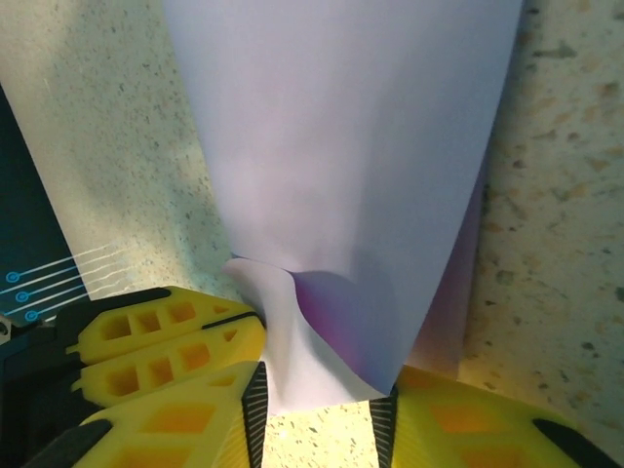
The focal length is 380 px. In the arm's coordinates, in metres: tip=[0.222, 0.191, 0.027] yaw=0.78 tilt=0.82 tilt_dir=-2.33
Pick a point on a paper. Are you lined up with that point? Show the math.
Paper: pixel (343, 112)
Going straight down, the gripper lands at: (336, 366)
Error right in the picture: about -0.012 m
Error up in the picture: about 0.059 m
Picture right, in the arm's axes = (cos(yaw), sin(yaw)) = (cos(0.78), sin(0.78)) = (0.711, 0.703)
Picture up, in the arm's axes = (-sin(yaw), cos(yaw)) = (-0.703, 0.711)
Move = error right * picture right + error up * picture up = -0.012 * (0.711, 0.703) + 0.059 * (-0.703, 0.711) = (-0.050, 0.034) m
Goal = tip + move = (0.222, 0.191) + (-0.050, 0.034) = (0.172, 0.225) m
Distance to move = sqrt((-0.050)^2 + 0.034^2) = 0.060 m
Lined up (within 0.02 m)? 0.060 >= 0.02, so no
